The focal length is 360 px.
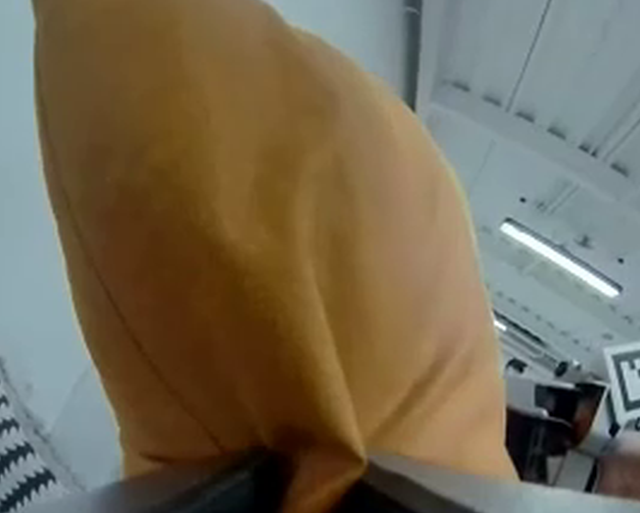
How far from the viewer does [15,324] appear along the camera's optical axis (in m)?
0.784

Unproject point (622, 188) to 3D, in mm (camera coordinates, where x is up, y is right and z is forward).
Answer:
(479, 2056, 2062)

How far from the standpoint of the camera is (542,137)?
225.2cm

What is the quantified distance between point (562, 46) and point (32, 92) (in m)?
2.347

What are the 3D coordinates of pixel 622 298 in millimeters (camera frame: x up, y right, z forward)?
(-431, 3331, 3342)

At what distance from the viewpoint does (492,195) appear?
341.8 cm

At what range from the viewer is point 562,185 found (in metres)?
2.632

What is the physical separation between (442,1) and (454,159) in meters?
1.794

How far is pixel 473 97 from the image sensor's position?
241.5 centimetres

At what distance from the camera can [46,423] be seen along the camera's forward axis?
102.5 cm

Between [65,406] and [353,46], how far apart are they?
77.60 inches

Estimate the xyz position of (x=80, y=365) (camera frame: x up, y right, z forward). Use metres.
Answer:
(-0.377, -0.832, 1.075)

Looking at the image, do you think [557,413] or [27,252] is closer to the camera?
[557,413]

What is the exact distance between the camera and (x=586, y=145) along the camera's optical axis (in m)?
2.133

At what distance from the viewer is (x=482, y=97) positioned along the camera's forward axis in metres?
2.388

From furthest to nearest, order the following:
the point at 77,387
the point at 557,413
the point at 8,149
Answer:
the point at 77,387 > the point at 8,149 > the point at 557,413

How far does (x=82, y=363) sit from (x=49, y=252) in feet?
1.605

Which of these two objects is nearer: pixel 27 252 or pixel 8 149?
pixel 8 149

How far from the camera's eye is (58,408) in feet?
3.468

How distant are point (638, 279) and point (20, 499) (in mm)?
4338

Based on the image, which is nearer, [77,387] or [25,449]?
[25,449]

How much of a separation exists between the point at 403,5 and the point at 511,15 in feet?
1.978

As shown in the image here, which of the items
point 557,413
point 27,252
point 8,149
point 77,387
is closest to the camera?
point 557,413
